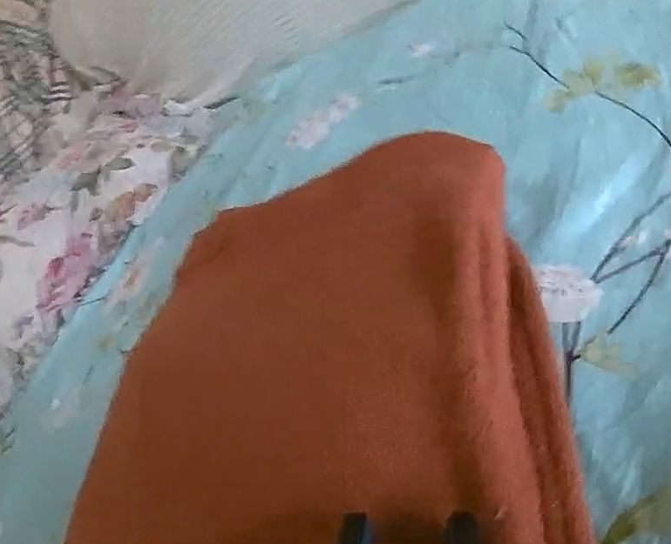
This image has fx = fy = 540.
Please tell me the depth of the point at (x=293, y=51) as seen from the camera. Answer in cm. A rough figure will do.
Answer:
Roughly 56 centimetres.
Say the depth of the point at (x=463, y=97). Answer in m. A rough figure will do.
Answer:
Its depth is about 0.31 metres.
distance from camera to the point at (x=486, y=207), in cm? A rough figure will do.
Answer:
Around 18 centimetres.
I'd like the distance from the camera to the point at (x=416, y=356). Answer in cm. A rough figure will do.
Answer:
Maybe 15 centimetres.
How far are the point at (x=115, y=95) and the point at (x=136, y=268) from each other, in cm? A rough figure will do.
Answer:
~36 centimetres
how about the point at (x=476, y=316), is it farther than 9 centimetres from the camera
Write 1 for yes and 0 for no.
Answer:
1
